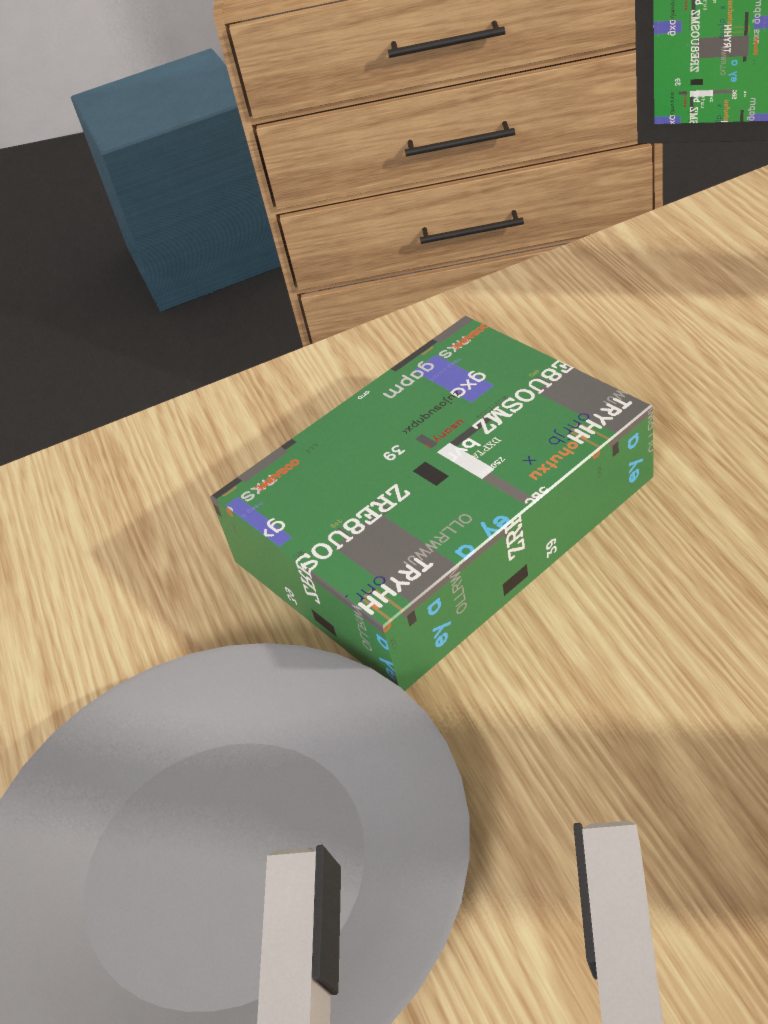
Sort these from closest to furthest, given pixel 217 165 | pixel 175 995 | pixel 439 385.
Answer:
pixel 175 995 < pixel 439 385 < pixel 217 165

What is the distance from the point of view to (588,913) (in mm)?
226

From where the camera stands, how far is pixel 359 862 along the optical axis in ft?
1.525

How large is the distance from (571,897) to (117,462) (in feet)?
1.214

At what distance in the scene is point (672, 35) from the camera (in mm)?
573

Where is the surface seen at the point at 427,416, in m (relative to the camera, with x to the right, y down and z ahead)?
(0.022, -0.048, 0.581)

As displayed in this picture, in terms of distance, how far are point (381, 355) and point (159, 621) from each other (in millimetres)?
224

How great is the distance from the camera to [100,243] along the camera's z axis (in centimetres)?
271.9

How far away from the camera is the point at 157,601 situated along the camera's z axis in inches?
23.29

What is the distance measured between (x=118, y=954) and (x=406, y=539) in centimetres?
20.9

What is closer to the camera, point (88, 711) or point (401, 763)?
point (401, 763)

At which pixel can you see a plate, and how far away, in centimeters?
[195,829], 48.9 centimeters

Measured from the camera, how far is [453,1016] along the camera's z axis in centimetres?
42.0

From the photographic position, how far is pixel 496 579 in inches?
21.04

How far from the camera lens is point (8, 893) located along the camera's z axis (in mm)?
470

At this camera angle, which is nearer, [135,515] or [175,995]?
[175,995]

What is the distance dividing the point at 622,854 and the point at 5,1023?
0.298 m

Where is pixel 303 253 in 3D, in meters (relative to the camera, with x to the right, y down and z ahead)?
(-0.127, -0.407, 1.825)
